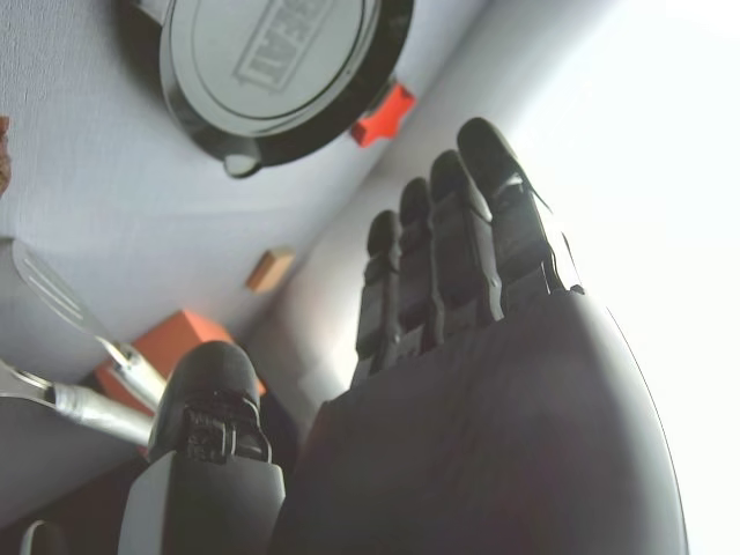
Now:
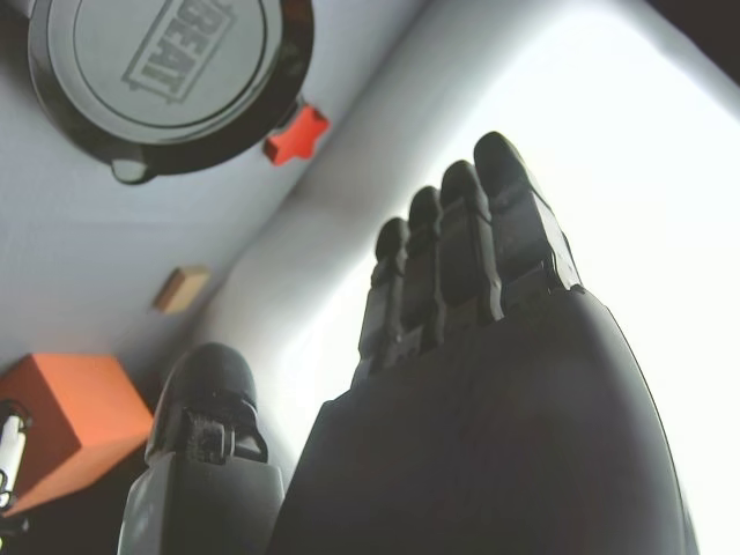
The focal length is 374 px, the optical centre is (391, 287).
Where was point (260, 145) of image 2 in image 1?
[351, 128]
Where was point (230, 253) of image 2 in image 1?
[313, 234]
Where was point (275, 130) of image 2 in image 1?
[367, 111]
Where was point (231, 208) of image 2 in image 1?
[318, 191]
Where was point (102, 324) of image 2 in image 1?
[204, 304]
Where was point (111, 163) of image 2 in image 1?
[224, 159]
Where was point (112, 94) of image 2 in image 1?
[224, 91]
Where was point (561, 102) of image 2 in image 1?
[674, 61]
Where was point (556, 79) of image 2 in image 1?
[670, 35]
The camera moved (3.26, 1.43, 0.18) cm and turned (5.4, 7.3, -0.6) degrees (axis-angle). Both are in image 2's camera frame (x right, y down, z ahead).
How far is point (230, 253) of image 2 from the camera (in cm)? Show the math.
In image 1: (313, 234)
Lens distortion: small
Corrected for the turn = (313, 234) rotated by (-5.4, -7.3, 0.6) degrees = (263, 267)
Shift in x = 263 − 230 = 33 px
Pixels from centre = 263 − 391 = -128 px
Depth = (focal length × move right − pixels from centre × move ahead) ÷ shift = (374 × 3.26 − (-128) × 0.18) ÷ 33 = (1219.24 − (-23.04)) ÷ 33 = 1242.28 ÷ 33 = 37.6 cm
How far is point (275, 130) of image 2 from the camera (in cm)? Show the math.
In image 1: (367, 111)
Lens distortion: small
Corrected for the turn = (367, 111) rotated by (-5.4, -7.3, 0.6) degrees = (322, 150)
Shift in x = 322 − 275 = 47 px
Pixels from centre = 322 − 391 = -69 px
Depth = (focal length × move right − pixels from centre × move ahead) ÷ shift = (374 × 3.26 − (-69) × 0.18) ÷ 47 = (1219.24 − (-12.42)) ÷ 47 = 1231.66 ÷ 47 = 26.2 cm
